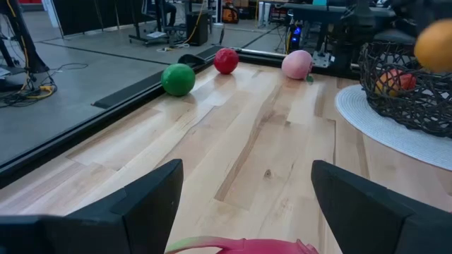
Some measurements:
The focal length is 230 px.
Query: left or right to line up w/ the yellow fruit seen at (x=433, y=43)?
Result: right
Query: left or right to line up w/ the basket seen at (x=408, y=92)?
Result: right
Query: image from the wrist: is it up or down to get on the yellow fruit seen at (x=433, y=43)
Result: up
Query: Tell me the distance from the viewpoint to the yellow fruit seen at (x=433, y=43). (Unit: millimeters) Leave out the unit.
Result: 356
